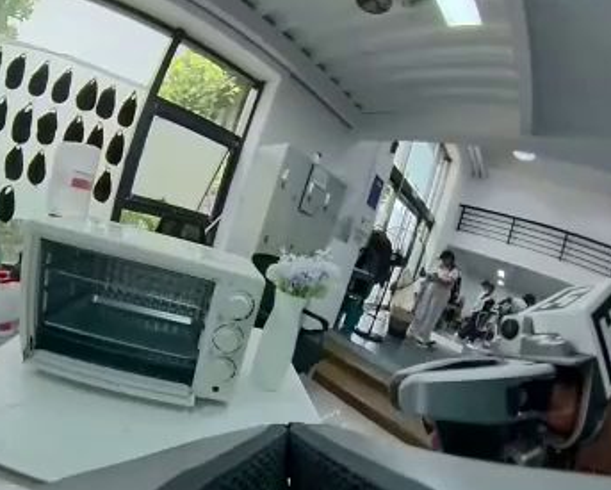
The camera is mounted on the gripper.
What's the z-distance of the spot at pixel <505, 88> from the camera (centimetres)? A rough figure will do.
195 centimetres
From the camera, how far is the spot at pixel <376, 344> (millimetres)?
3182 millimetres
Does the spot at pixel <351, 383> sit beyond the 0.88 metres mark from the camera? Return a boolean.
True
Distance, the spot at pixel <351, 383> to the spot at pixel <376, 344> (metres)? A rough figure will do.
1.20 metres
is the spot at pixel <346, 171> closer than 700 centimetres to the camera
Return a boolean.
True
